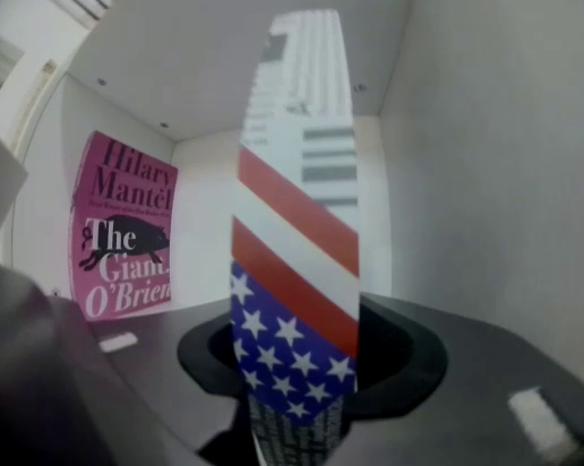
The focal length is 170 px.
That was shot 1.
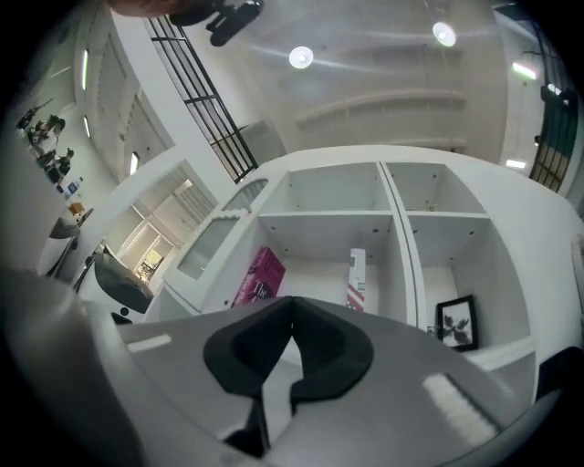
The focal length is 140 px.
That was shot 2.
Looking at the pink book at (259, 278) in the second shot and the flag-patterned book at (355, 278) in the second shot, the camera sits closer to the flag-patterned book.
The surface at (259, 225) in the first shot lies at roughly 5.9 centimeters from the camera.
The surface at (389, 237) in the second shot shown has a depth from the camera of 30.7 centimeters.
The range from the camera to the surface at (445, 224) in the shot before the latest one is 8.0 centimeters.
